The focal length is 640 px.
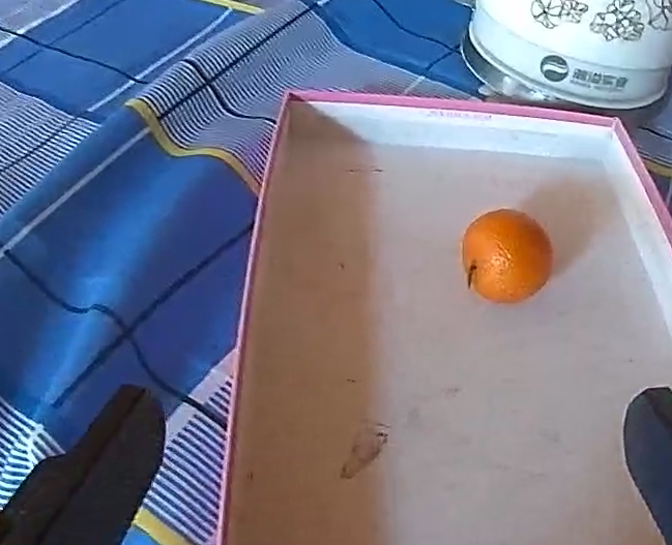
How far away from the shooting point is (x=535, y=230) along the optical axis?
0.255 meters

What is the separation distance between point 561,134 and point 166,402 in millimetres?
247

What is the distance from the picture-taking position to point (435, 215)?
30.7 centimetres

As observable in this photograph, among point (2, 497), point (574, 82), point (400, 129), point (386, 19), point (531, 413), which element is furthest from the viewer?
point (386, 19)

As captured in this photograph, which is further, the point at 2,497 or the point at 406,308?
the point at 406,308

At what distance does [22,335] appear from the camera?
0.791ft

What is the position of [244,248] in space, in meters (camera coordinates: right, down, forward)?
(-0.041, -0.010, 0.284)

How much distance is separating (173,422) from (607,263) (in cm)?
21.0

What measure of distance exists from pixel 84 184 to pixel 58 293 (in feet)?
0.197

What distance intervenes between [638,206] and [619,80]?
106mm

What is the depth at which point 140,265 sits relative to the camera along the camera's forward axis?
0.254 m

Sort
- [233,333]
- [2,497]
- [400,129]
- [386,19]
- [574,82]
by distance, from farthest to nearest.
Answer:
[386,19] → [574,82] → [400,129] → [233,333] → [2,497]

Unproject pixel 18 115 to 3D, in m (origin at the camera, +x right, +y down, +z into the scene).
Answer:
(-0.199, -0.092, 0.352)

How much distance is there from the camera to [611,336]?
260 mm

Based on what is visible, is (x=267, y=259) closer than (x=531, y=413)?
No

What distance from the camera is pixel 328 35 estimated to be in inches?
16.07

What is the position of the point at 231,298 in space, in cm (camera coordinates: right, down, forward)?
(-4.4, 1.1, 26.7)

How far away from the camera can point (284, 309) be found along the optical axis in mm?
262

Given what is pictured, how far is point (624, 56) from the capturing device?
0.340 m

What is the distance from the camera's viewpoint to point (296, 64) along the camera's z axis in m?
0.389

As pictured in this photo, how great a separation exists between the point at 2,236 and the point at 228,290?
0.354 feet

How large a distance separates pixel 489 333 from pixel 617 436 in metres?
0.069

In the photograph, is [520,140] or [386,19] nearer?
[520,140]
